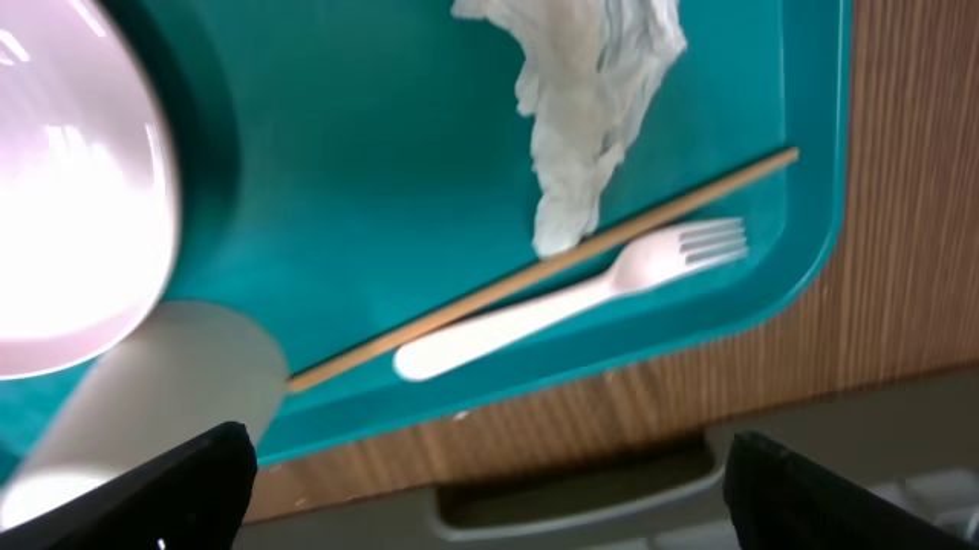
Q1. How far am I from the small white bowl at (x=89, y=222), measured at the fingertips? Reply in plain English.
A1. 7.4 in in a straight line.

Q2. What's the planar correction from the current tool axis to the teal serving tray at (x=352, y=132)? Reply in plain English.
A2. Move 2.0 in to the left and 1.5 in up.

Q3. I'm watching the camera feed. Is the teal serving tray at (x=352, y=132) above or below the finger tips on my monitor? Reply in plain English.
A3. In the photo, the teal serving tray at (x=352, y=132) is above the finger tips.

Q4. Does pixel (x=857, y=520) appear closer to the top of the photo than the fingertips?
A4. No.

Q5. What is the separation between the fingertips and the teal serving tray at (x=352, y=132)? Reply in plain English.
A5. 5.3 in in a straight line.

